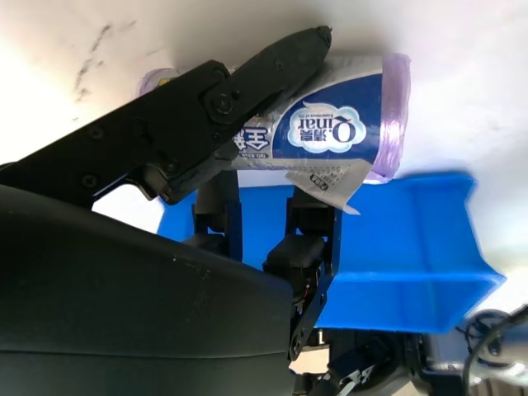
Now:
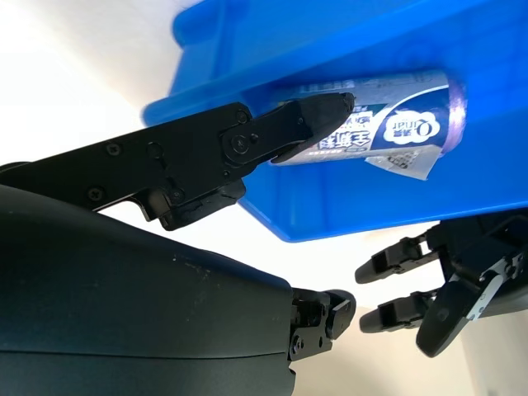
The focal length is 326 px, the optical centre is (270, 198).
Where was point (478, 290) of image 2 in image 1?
[338, 391]
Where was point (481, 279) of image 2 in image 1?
[341, 383]
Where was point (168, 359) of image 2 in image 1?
on the gripper
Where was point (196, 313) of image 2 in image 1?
on the gripper
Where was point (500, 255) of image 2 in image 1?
[355, 367]
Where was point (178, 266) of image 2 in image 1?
on the gripper
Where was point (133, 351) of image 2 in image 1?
on the gripper
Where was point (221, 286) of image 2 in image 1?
on the gripper
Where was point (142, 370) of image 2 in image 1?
on the gripper
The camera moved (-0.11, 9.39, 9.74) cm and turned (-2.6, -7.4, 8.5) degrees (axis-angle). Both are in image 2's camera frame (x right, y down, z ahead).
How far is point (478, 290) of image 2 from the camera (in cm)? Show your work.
Match in image 1: (338, 391)
Lens distortion: small
Corrected for the turn = (338, 391) rotated by (2.6, 7.4, -8.5) degrees = (409, 364)
Disparity in y = 364 − 290 = 74 px
Pixels from centre = 364 − 198 = 166 px
Depth = (focal length × move down − pixels from centre × move ahead) ÷ disparity = (326 × 9.39 − 166 × 9.74) ÷ 74 = (3061.14 − 1616.84) ÷ 74 = 1444.3 ÷ 74 = 19.5 cm
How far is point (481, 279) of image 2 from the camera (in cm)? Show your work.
Match in image 1: (341, 383)
Lens distortion: small
Corrected for the turn = (341, 383) rotated by (2.6, 7.4, -8.5) degrees = (411, 356)
Disparity in y = 356 − 279 = 77 px
Pixels from centre = 356 − 198 = 158 px
Depth = (focal length × move down − pixels from centre × move ahead) ÷ disparity = (326 × 9.39 − 158 × 9.74) ÷ 77 = (3061.14 − 1538.92) ÷ 77 = 1522.22 ÷ 77 = 19.8 cm
